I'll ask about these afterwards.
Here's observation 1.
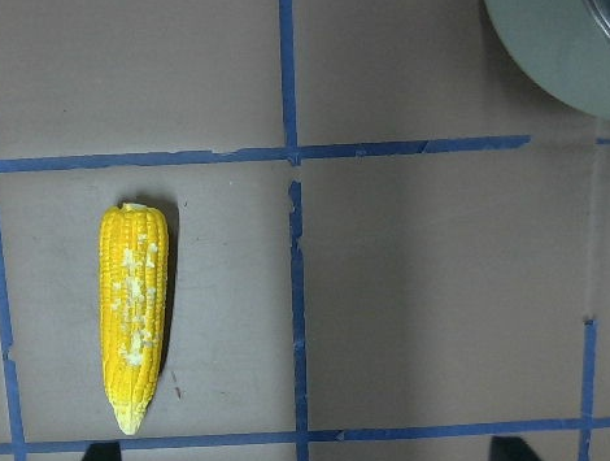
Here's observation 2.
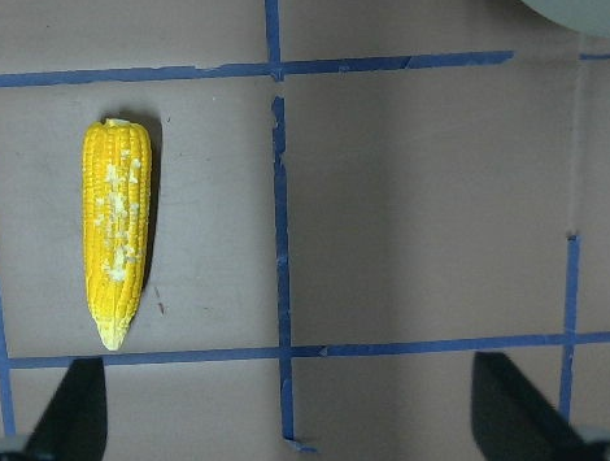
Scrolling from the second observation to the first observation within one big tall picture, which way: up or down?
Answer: up
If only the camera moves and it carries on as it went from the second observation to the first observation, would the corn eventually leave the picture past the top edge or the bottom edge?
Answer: the bottom edge
